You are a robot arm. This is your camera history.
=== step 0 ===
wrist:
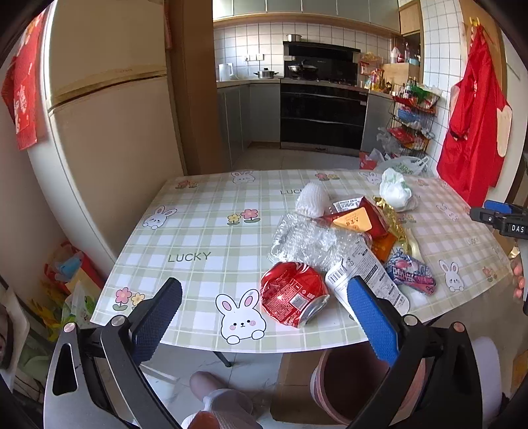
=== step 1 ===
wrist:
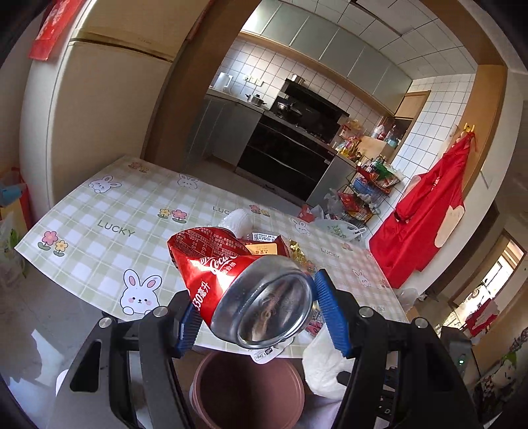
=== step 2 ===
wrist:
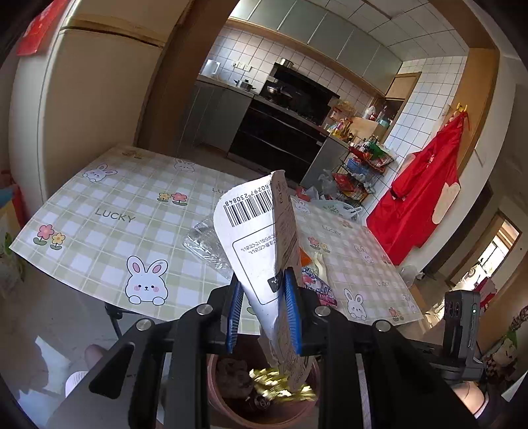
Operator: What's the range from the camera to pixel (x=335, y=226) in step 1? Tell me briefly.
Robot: It's 1.559 meters away.
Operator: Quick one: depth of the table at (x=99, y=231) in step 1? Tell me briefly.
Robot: It's roughly 0.325 meters from the lens.
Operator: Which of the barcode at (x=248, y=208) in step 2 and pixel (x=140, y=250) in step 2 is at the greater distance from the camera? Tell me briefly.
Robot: pixel (x=140, y=250) in step 2
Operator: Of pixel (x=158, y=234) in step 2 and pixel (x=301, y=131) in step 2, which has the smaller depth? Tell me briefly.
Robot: Pixel (x=158, y=234) in step 2 sits closer.
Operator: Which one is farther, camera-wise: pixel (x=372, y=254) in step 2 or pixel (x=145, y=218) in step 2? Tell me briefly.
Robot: Pixel (x=372, y=254) in step 2 is further away.
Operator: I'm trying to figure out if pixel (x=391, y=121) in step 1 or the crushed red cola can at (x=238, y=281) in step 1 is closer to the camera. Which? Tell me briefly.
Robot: The crushed red cola can at (x=238, y=281) in step 1 is in front.
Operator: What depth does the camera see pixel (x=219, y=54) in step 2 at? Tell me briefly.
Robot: Looks like 1.960 meters.
